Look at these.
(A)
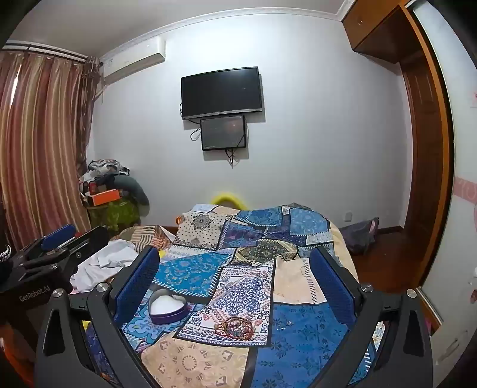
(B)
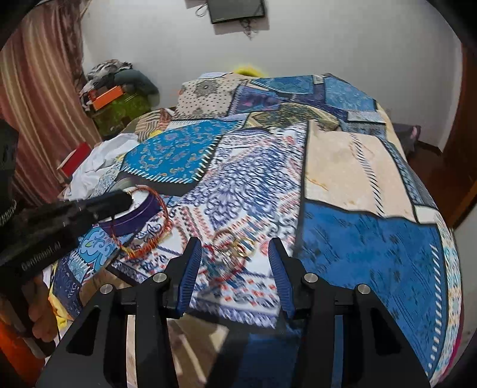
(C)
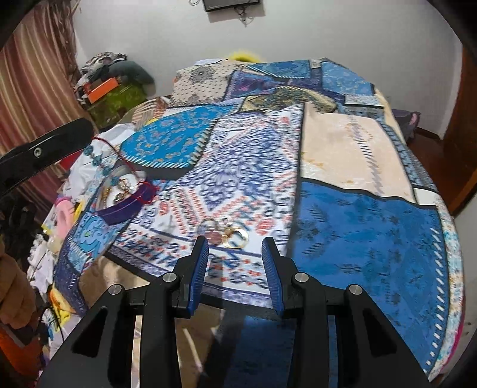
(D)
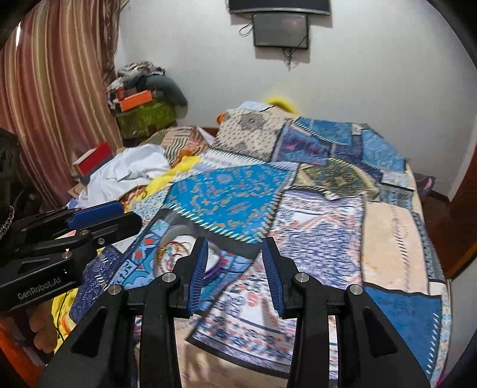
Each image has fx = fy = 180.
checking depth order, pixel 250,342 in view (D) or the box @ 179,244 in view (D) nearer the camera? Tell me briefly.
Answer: Should be pixel 250,342 in view (D).
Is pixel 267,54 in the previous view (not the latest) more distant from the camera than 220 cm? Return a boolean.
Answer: false
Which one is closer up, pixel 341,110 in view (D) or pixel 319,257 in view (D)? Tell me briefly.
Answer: Pixel 319,257 in view (D) is nearer.
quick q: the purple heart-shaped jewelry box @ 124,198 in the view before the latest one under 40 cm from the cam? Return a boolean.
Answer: true
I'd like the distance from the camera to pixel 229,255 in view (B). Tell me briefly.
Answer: I'd estimate 15.6 cm.
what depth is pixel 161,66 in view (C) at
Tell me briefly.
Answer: That's 127.7 cm.
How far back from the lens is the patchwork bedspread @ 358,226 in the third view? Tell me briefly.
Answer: Maybe 13.6 cm.
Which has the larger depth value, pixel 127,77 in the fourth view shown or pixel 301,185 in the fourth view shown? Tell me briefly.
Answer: Pixel 127,77 in the fourth view shown is further away.
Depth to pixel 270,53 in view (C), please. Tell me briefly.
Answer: Around 105.8 cm.
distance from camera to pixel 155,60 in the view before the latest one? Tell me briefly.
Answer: Looks like 122.2 cm.
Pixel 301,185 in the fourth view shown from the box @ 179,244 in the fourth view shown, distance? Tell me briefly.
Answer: Somewhere around 29.6 cm.
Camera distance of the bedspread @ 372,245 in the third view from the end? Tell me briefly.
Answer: That's 13.4 cm.
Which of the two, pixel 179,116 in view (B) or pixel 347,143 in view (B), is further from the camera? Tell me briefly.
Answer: I think pixel 179,116 in view (B).
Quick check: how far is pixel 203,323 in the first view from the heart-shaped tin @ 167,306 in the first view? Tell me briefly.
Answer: About 11.8 cm.
